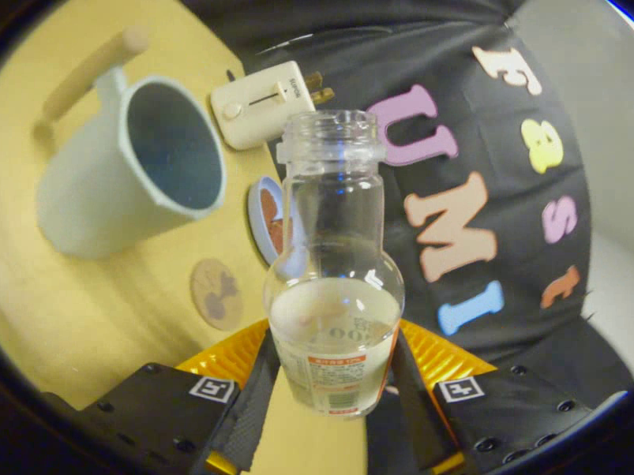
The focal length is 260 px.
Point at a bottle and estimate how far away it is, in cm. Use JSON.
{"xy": [335, 282], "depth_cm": 9.5}
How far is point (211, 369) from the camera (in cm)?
7.9
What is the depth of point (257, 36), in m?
0.67
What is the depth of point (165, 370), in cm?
6.3
